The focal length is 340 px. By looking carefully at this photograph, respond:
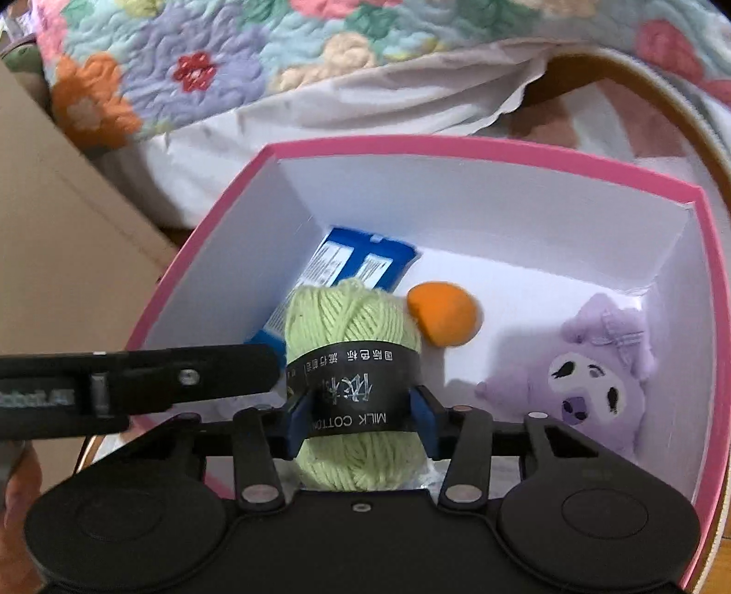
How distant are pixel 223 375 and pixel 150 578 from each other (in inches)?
2.75

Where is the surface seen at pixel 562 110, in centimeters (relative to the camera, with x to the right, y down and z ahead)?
(17.0, -16.4, 23.1)

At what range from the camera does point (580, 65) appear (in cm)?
16.5

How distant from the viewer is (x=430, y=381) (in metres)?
0.205

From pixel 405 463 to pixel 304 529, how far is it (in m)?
0.090

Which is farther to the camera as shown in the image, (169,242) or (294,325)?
(169,242)

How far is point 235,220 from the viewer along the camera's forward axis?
22.0cm

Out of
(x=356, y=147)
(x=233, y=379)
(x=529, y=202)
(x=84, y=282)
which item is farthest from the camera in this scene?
(x=84, y=282)

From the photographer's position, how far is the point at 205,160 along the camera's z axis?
0.321 m

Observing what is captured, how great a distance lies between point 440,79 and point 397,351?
23.4 centimetres

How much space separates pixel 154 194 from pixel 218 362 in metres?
0.379

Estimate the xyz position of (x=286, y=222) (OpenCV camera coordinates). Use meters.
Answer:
(-0.062, -0.059, 0.262)

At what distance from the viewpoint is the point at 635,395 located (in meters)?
0.131

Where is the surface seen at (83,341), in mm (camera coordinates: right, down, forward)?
(-312, 44, 285)

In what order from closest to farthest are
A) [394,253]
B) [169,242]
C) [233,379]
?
[233,379], [394,253], [169,242]

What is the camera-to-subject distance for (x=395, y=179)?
0.684ft

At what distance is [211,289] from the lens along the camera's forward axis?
0.214m

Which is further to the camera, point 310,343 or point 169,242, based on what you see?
point 169,242

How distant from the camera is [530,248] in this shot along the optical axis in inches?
8.07

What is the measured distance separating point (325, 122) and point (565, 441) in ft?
1.016

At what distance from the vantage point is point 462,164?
17.5 centimetres

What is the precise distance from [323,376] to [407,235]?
0.156m

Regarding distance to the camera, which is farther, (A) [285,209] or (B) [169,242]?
(B) [169,242]
